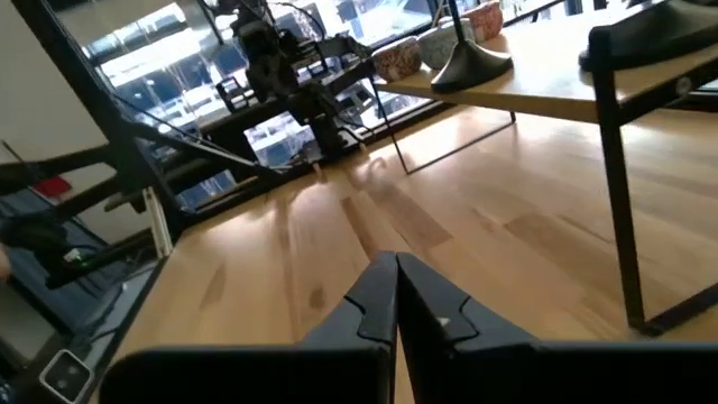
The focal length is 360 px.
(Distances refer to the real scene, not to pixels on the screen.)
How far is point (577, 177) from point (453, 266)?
0.179 metres

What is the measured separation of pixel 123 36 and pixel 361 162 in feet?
11.579

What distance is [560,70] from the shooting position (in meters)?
0.232

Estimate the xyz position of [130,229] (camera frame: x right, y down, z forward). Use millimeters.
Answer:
(-2307, 281, 3524)

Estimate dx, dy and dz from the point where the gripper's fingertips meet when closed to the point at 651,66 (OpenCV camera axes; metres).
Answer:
(0.130, -0.085, 0.068)

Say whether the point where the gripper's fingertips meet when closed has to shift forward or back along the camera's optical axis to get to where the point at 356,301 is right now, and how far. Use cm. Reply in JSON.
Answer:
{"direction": "back", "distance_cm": 3.7}

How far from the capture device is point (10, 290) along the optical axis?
97.15 inches

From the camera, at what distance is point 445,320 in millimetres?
65

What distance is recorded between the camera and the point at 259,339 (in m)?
0.352

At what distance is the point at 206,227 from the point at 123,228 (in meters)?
3.455

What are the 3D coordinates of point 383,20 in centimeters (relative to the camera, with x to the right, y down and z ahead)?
(16.6, -176.0, 353.3)

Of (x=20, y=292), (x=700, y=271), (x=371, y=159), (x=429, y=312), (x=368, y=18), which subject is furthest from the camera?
(x=368, y=18)

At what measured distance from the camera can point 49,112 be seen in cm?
299.6

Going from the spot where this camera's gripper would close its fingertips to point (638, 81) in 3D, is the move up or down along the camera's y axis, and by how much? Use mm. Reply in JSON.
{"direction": "up", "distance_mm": 74}

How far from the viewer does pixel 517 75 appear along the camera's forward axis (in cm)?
26.0

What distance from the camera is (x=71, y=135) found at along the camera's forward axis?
3.085 meters

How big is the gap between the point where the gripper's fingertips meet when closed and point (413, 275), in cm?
2.3

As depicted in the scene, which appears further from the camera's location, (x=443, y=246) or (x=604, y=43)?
(x=443, y=246)

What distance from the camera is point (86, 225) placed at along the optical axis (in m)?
3.232

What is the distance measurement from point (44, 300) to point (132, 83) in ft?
6.475

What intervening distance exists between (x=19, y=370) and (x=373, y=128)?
9.969 ft

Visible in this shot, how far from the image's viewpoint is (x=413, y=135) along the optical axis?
0.734 metres

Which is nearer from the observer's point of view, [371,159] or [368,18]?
[371,159]

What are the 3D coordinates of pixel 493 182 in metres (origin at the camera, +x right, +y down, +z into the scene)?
(0.159, -0.023, 0.453)

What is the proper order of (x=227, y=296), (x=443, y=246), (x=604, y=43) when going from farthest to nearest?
1. (x=227, y=296)
2. (x=443, y=246)
3. (x=604, y=43)

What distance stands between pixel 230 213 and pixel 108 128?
267 millimetres

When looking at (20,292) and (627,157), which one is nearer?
(627,157)
